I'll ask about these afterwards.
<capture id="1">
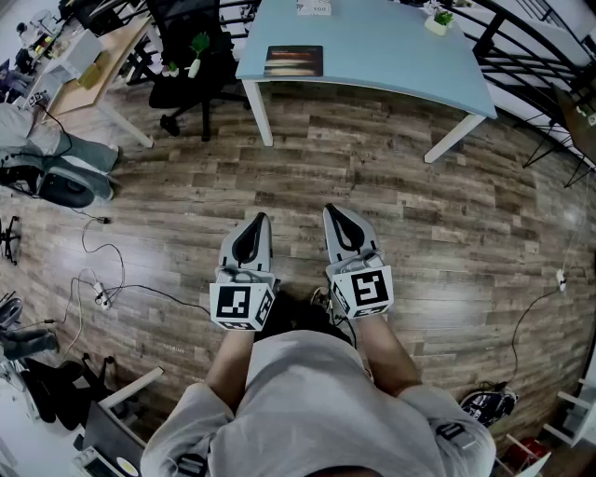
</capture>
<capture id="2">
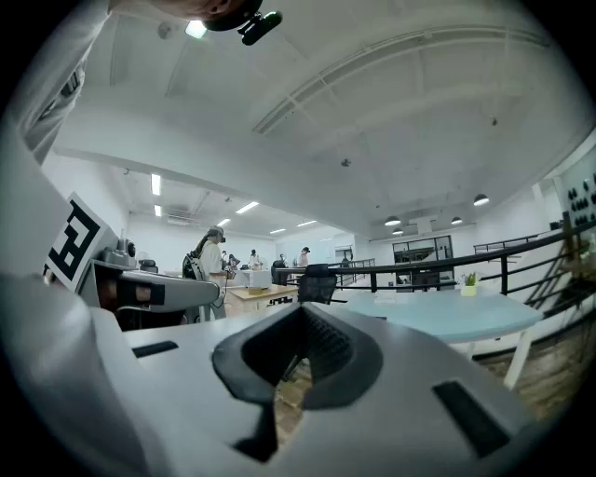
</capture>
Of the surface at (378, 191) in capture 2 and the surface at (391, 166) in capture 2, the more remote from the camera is the surface at (378, 191) in capture 2.
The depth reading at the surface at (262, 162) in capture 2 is 7.7ft.
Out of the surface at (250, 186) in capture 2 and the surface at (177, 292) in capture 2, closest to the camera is the surface at (177, 292) in capture 2.
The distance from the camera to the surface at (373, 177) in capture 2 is 12.2ft.
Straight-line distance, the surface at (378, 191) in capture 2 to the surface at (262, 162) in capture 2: 12.8ft.
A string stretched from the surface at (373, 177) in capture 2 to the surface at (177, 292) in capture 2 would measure 15.0ft.
